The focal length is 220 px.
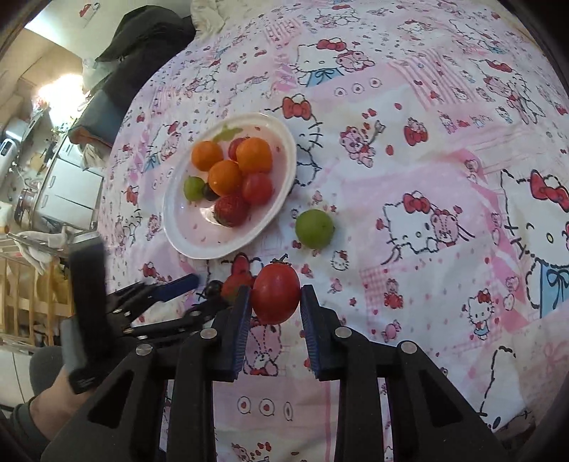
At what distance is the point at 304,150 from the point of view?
222 millimetres

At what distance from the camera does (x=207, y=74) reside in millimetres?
381

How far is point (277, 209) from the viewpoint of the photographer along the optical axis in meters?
0.197

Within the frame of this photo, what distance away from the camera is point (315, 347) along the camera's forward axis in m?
0.073

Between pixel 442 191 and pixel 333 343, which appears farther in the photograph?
pixel 442 191

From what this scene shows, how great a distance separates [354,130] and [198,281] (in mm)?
239

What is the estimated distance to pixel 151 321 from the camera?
253mm

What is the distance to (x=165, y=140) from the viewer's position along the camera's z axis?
1.136 feet

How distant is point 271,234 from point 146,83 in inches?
23.69

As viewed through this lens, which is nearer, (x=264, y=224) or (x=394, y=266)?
(x=394, y=266)

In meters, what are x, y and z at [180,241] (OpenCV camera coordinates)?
(-0.116, 0.006, 0.249)

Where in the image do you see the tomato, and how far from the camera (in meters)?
(276, 296), 0.114 meters

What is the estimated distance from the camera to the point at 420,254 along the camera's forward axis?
0.133 m

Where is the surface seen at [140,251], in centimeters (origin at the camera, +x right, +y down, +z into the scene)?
(-21.0, 2.3, 29.4)

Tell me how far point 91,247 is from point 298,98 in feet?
0.839

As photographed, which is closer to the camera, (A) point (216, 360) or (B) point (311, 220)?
(A) point (216, 360)

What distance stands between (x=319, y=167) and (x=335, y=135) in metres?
0.042

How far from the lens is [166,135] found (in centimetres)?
36.6
